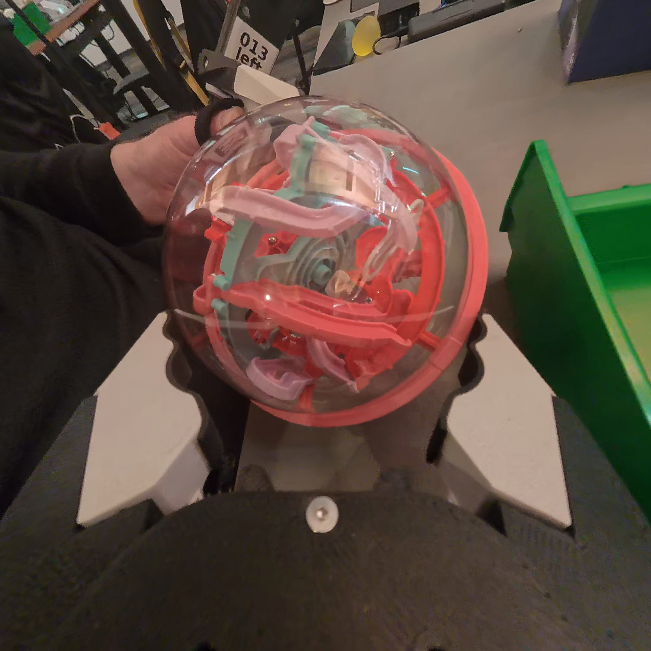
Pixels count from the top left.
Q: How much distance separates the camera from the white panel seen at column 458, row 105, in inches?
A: 12 inches
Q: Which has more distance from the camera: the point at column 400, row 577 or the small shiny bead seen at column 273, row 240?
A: the small shiny bead seen at column 273, row 240
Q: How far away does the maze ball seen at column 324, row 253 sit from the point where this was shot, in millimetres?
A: 102 millimetres
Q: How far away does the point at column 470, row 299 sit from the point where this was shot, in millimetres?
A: 111 millimetres
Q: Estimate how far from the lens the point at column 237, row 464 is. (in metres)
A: 0.21 metres
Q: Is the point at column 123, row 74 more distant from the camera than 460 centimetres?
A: no
